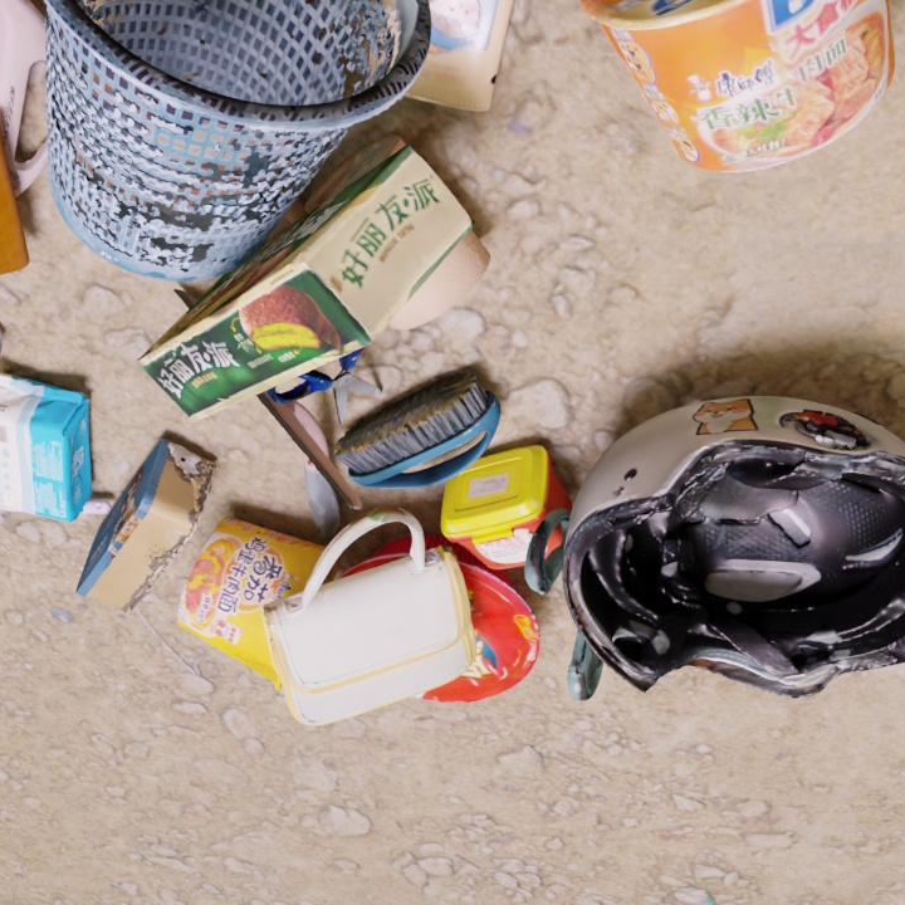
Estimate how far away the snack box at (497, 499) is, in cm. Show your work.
Edges: (441, 507), (570, 507)
Physical size across the view ≈ 10.4 cm
Size in pixels = 570 - 441 = 129 px
Focal length ≈ 1150 px
Distance = focal length * physical size / size in pixels = 1150 * 10.4 / 129 = 92.7 cm
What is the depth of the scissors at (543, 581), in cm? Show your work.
Edges: (543, 518), (583, 701)
Physical size across the view ≈ 14.4 cm
Size in pixels = sqrt((583 - 543)^2 + (701 - 518)^2) = 187 px
Distance = focal length * physical size / size in pixels = 1150 * 14.4 / 187 = 88.6 cm
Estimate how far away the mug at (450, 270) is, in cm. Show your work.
Edges: (342, 162), (462, 304)
Physical size across the view ≈ 12.8 cm
Size in pixels = sqrt((462 - 342)^2 + (304 - 162)^2) = 186 px
Distance = focal length * physical size / size in pixels = 1150 * 12.8 / 186 = 79.1 cm
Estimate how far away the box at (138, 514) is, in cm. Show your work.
Edges: (190, 450), (105, 604)
Physical size across the view ≈ 15.8 cm
Size in pixels = sqrt((190 - 105)^2 + (604 - 450)^2) = 176 px
Distance = focal length * physical size / size in pixels = 1150 * 15.8 / 176 = 103.2 cm
